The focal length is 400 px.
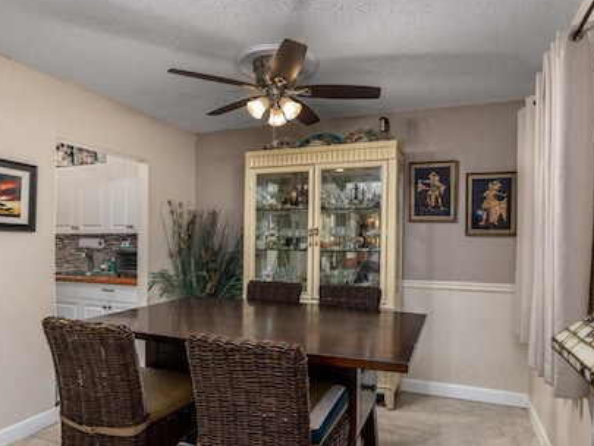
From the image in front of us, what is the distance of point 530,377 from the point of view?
3020 millimetres

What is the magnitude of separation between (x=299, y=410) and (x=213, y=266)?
2674 mm

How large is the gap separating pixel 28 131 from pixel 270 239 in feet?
6.45

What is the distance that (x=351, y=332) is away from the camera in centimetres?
168

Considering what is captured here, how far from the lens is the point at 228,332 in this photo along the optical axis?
1.65 metres

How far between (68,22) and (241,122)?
183cm

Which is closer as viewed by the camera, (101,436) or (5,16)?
(101,436)

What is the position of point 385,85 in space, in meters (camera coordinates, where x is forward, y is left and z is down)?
(2.92, -0.63, -0.97)

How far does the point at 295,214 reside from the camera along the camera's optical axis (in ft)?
11.8

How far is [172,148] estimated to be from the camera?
3.93 m

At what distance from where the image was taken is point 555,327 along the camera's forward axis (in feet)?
5.61

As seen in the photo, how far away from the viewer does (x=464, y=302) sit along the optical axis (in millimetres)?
3277

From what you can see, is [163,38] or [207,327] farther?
[163,38]

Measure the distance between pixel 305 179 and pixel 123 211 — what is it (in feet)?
6.08

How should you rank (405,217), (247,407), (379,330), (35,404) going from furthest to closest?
(405,217)
(35,404)
(379,330)
(247,407)

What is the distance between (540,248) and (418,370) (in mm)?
1662

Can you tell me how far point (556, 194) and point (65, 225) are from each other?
4496 mm

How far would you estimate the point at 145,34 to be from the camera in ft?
7.29

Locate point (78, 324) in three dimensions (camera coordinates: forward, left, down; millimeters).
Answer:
(1353, 748, 352)

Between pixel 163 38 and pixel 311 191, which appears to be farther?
pixel 311 191

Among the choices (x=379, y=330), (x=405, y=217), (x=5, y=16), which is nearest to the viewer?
(x=379, y=330)

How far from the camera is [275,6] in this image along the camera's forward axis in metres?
1.96

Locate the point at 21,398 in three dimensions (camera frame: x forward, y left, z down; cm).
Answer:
(257, 181, 116)
